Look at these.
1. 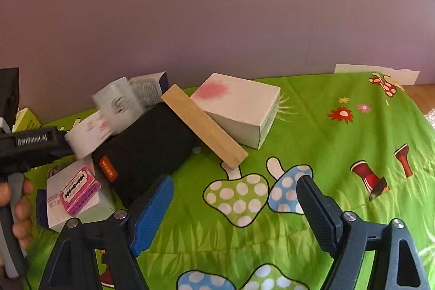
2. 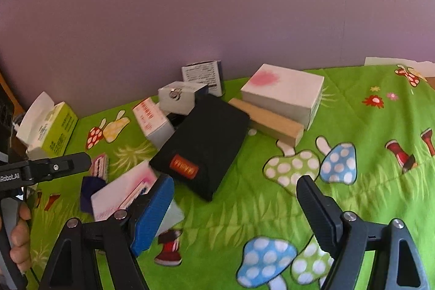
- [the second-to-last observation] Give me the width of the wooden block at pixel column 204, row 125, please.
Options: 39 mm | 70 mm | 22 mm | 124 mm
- 22 mm
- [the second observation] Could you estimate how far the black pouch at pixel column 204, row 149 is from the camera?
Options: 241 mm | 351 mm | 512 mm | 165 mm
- 165 mm
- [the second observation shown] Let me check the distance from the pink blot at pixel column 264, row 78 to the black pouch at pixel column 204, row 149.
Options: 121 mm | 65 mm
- 121 mm
